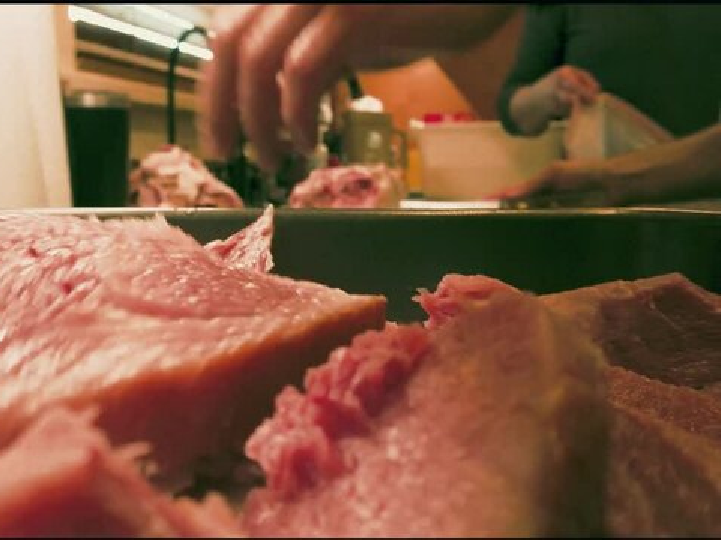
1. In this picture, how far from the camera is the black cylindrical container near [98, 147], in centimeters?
196.3 centimeters
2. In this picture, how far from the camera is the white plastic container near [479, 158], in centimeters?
244.2 centimeters
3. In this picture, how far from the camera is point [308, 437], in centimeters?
93.4 centimeters
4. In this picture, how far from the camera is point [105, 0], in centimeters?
295.2 centimeters
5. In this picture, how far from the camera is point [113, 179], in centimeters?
196.1 centimeters
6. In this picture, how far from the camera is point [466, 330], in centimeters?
95.5 centimeters
